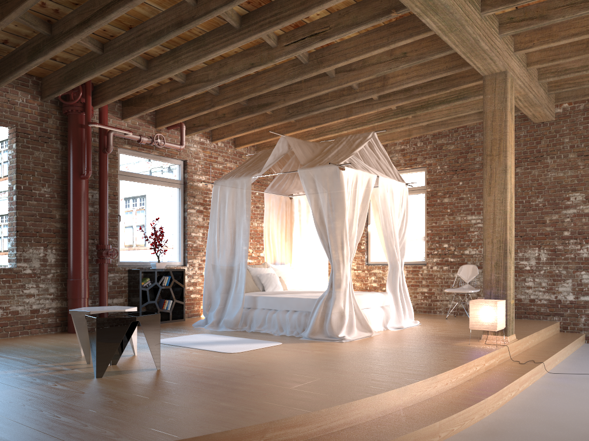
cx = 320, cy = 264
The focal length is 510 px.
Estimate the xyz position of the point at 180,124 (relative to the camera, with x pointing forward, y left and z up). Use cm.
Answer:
(806, 222, 223)

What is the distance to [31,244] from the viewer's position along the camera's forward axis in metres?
6.57

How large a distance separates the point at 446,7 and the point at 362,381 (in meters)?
3.24

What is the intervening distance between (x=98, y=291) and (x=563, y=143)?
7.34m

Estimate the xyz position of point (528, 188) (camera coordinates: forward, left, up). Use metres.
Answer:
(8.16, -3.36, 1.23)

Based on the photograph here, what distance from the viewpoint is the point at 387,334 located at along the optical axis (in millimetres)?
6536

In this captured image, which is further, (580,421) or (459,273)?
(459,273)

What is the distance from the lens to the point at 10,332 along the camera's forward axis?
637cm

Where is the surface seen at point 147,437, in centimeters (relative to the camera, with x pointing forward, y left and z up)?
(266, 90, -91)

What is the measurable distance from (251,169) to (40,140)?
9.09 feet

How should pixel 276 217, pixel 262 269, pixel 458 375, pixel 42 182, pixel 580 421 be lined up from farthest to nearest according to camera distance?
pixel 276 217 > pixel 262 269 > pixel 42 182 > pixel 458 375 > pixel 580 421

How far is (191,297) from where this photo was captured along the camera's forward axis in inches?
342

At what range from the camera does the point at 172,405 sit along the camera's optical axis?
3.28 m

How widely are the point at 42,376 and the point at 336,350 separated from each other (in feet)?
8.91

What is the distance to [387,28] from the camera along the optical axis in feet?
18.5

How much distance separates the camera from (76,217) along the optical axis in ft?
22.2

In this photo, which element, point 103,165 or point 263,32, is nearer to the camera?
point 263,32

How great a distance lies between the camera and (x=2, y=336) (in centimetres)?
629

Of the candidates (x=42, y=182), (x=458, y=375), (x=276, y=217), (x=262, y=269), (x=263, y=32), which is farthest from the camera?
(x=276, y=217)

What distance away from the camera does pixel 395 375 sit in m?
4.14

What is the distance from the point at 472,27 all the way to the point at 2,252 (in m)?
33.1

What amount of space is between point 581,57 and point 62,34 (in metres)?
5.86

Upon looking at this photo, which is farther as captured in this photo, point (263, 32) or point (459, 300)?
point (459, 300)
